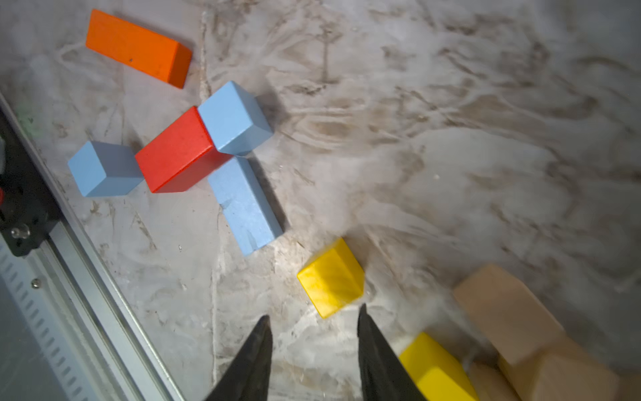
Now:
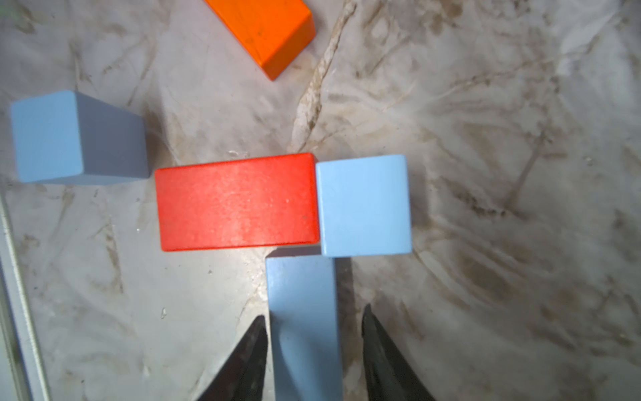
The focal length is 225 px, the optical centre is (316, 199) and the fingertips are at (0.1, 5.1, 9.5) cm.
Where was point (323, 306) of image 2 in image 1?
[242, 185]
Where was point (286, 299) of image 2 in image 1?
[224, 194]
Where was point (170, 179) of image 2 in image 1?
[142, 156]
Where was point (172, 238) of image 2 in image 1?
[153, 183]
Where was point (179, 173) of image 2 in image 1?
[144, 150]
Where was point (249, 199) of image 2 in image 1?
[177, 144]
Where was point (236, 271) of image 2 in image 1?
[205, 202]
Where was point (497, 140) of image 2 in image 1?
[303, 48]
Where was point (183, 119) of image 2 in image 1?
[149, 135]
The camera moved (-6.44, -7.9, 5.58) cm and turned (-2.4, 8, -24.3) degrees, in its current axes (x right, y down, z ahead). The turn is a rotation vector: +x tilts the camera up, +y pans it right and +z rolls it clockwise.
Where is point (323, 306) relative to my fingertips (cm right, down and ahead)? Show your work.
Same point in image 1: (242, 185)
Lens distortion: small
Corrected for the turn = (242, 185) rotated by (2.4, -8, 24.3) degrees = (221, 137)
Disparity in y = 137 − 306 = -169 px
Pixels from centre = 137 − 199 = -62 px
Depth = (focal length × move down − pixels from centre × move ahead) / disparity = (225 × (-7.9) − (-62) × 5.58) / (-169) = (-1777.5 − (-345.96)) / (-169) = -1431.54 / (-169) = 8.5 cm
Right of the camera ≈ 0.3 cm
Down from the camera ≈ 3.7 cm
Offset = (right, down, depth) − fingertips = (0.3, 3.7, 8.5) − (0.1, 5.1, 9.5) = (0.2, -1.4, -1.0) cm
Between the fingers? maybe
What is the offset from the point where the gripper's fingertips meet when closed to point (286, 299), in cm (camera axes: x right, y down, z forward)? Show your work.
Same point in image 1: (224, 194)
Lens distortion: small
Corrected for the turn = (224, 194) rotated by (2.4, -8, 24.3) degrees = (199, 137)
Disparity in y = 137 − 299 = -162 px
Pixels from centre = 137 − 199 = -62 px
Depth = (focal length × move down − pixels from centre × move ahead) / disparity = (225 × (-7.9) − (-62) × 5.58) / (-162) = (-1777.5 − (-345.96)) / (-162) = -1431.54 / (-162) = 8.8 cm
Right of the camera ≈ -1.2 cm
Down from the camera ≈ 3.7 cm
Offset = (right, down, depth) − fingertips = (-1.2, 3.7, 8.8) − (0.1, 5.1, 9.5) = (-1.3, -1.4, -0.7) cm
Between the fingers? maybe
